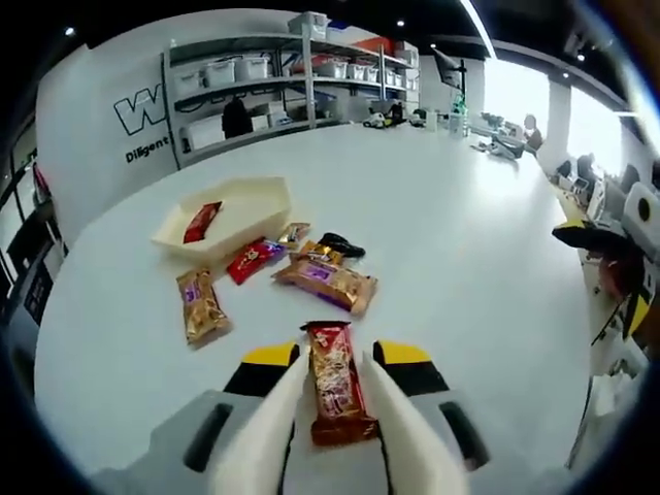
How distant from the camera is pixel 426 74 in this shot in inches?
129.95

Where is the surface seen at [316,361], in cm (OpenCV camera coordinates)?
(-1.1, 7.0, 12.1)

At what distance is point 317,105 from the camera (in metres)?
2.303

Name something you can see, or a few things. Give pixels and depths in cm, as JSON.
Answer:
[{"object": "gold bar", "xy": [201, 318], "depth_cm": 14.6}, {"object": "cream tray", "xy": [253, 198], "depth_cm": 32.5}, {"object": "red snack bar", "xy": [332, 392], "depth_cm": 10.2}, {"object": "white table", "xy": [485, 258], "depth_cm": 20.0}]

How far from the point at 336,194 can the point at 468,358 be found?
287mm

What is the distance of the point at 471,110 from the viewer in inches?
128.18

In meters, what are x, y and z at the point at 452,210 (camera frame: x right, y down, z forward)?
(0.173, -0.055, 0.284)

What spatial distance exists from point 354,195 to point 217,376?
29.7 cm

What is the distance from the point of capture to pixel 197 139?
148.0 centimetres

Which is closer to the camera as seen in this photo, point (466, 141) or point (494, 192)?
point (494, 192)

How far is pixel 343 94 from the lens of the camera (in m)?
2.730

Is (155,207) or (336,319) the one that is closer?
(336,319)

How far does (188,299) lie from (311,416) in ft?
0.463

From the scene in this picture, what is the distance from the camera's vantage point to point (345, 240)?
22.1 centimetres

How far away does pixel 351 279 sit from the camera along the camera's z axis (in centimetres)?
17.2

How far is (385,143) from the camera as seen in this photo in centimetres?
65.3

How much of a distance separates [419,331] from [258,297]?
13.6cm

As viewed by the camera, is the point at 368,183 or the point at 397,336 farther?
the point at 368,183
